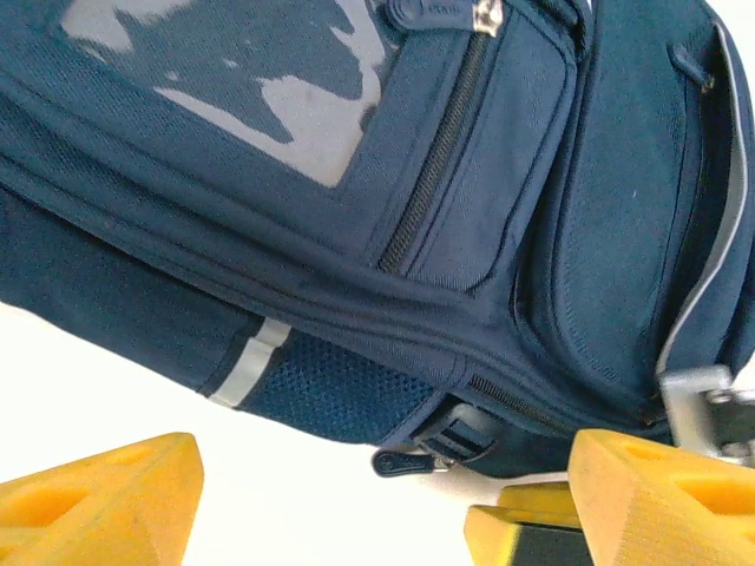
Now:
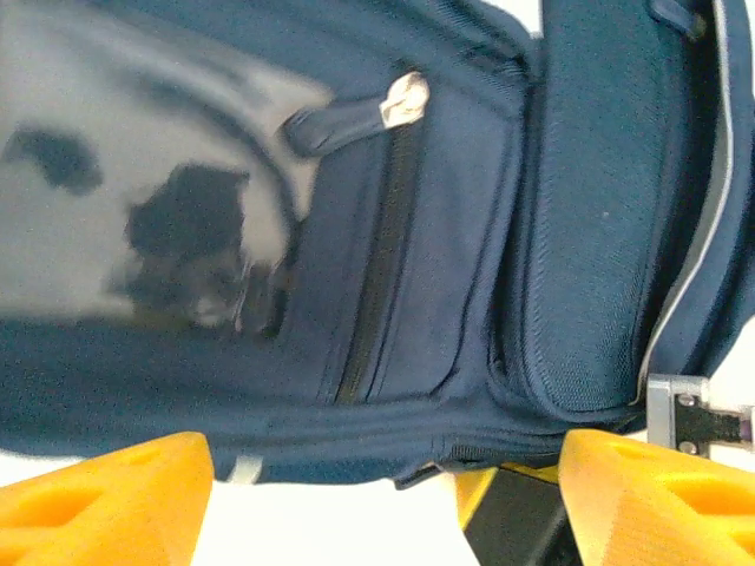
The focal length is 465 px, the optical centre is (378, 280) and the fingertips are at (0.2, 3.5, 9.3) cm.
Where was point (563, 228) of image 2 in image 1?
[597, 189]
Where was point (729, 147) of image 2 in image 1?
[744, 177]
